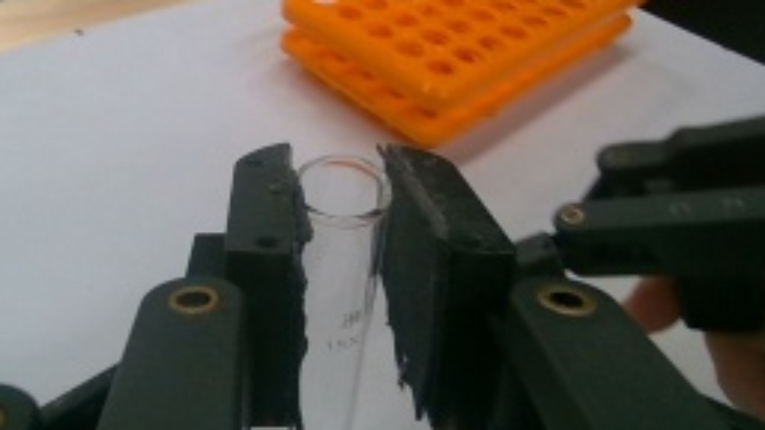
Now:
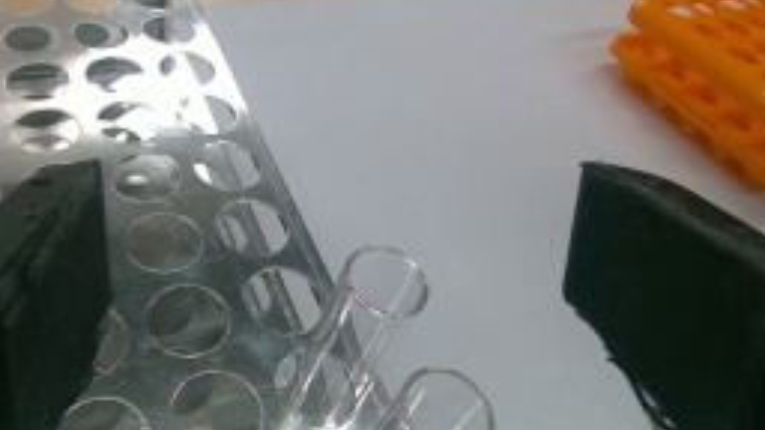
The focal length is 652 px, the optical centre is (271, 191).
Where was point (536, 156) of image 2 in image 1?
[210, 173]
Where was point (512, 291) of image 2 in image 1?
hidden
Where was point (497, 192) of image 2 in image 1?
[166, 222]
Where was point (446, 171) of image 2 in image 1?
[113, 214]
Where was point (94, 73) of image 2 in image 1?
out of view
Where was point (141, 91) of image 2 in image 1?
out of view
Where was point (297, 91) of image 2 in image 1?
out of view
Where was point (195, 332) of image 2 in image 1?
out of view
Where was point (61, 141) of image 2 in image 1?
out of view
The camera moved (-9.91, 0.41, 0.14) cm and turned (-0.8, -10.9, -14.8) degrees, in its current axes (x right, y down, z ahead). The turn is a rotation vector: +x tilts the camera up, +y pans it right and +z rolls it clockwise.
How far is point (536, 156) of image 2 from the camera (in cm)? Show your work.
In image 1: (210, 173)
Lens distortion: small
Corrected for the turn = (210, 173) rotated by (0.8, 10.9, 14.8) degrees = (341, 165)
Disparity in x = 341 − 536 = -195 px
Pixels from centre = 341 − 271 = 70 px
Depth = (focal length × move right − pixels from centre × move ahead) / disparity = (652 × (-9.91) − 70 × 0.14) / (-195) = (-6461.32 − 9.8) / (-195) = -6471.12 / (-195) = 33.2 cm
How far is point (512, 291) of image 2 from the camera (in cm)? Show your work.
In image 1: hidden, so can't triangulate
Depth ≈ 26.5 cm
